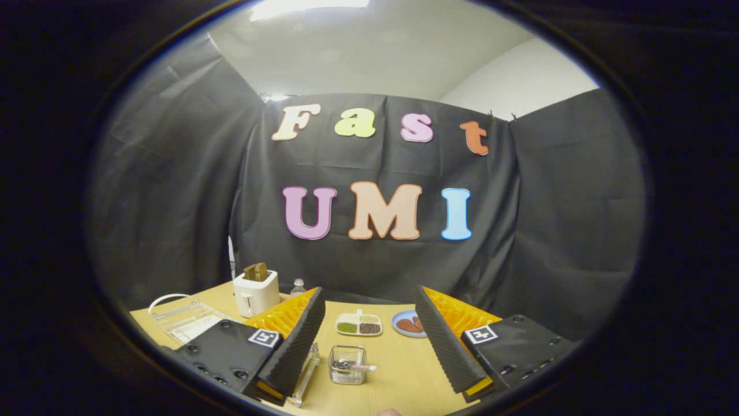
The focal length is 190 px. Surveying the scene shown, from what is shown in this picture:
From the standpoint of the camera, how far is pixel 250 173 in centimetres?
95.7

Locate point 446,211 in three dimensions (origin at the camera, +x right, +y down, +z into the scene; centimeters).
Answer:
(38.1, -2.5, 92.8)

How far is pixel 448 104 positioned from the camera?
1033 millimetres

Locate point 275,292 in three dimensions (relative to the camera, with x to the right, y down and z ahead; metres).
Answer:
(-0.368, 0.331, 0.589)

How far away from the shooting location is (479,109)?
1283 mm

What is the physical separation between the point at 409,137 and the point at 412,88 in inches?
62.21

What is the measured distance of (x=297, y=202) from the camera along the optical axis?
95.1 centimetres

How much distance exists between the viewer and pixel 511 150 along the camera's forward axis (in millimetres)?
930

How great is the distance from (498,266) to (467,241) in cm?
25.9

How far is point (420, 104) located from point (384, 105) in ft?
0.79

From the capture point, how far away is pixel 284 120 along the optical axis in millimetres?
1016

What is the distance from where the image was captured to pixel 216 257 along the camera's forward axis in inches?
31.46

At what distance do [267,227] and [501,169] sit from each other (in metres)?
1.42

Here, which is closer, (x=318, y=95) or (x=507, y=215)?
(x=507, y=215)

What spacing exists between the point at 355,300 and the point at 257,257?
61.9 cm

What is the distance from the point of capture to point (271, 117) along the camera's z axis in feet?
3.31

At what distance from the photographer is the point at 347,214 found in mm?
937

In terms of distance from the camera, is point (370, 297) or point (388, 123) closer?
point (370, 297)

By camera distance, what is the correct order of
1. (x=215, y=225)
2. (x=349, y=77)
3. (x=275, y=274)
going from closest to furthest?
(x=275, y=274), (x=215, y=225), (x=349, y=77)

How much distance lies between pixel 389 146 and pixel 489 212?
68.8 cm

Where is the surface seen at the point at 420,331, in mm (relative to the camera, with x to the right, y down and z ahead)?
(157, 438, 494)

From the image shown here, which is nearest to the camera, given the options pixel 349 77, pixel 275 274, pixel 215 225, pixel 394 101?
pixel 275 274

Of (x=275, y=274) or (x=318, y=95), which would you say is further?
(x=318, y=95)
